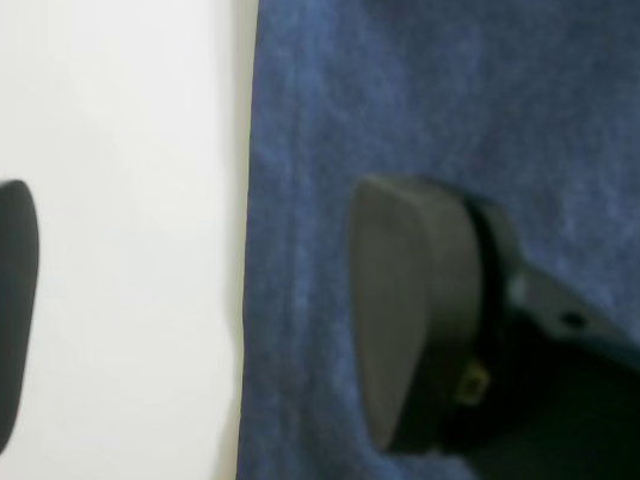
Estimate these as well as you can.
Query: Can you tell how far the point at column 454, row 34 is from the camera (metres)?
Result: 0.242 m, roughly.
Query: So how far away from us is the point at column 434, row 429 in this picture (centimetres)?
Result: 9.0 cm or so.
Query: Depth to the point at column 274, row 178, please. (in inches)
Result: 9.8 in, roughly.
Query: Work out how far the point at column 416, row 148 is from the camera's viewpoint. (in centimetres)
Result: About 24.4 cm from the camera.
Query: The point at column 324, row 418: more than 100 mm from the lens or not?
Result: yes
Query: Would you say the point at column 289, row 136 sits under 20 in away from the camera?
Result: yes
